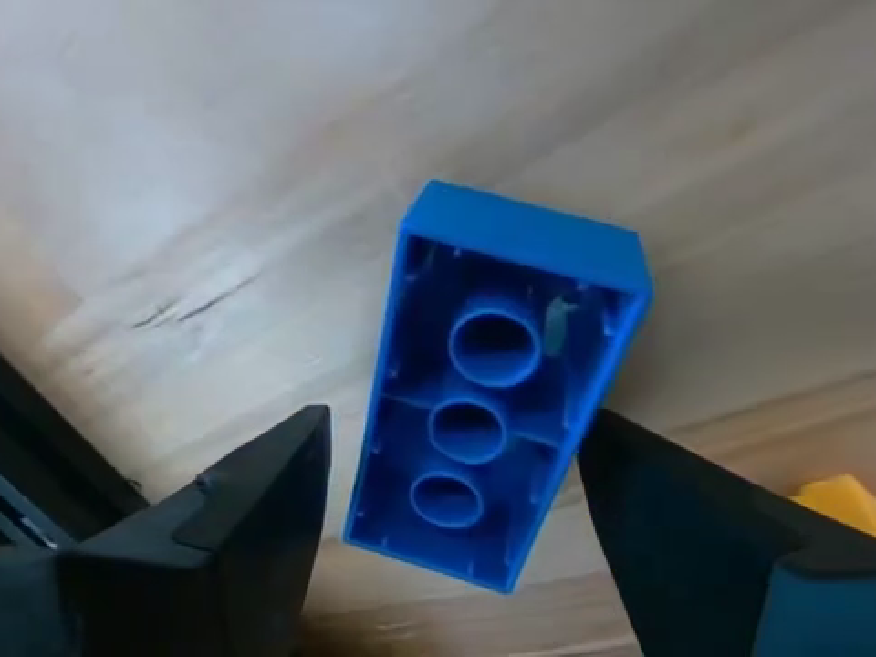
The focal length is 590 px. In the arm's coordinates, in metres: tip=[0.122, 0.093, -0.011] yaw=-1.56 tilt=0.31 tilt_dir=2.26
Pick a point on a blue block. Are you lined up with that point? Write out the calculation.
Blue block: pixel (497, 411)
Where the gripper would land: (465, 437)
Offset right in the picture ≈ 0.006 m
Offset up in the picture ≈ 0.017 m
Picture right, in the arm's axes = (cos(yaw), sin(yaw)) = (cos(-1.56), sin(-1.56)) = (0.011, -1.000)
Picture up, in the arm's axes = (-sin(yaw), cos(yaw)) = (1.000, 0.011)
Move = offset right · picture right + offset up · picture up = 0.006 · (0.011, -1.000) + 0.017 · (1.000, 0.011) = (0.017, -0.006) m
New position = tip + move = (0.122, 0.093) + (0.017, -0.006) = (0.139, 0.087) m
Length of the move = √(0.017² + (-0.006)²) = 0.018 m
Lined up (within 0.02 m)? 0.018 < 0.02, so yes
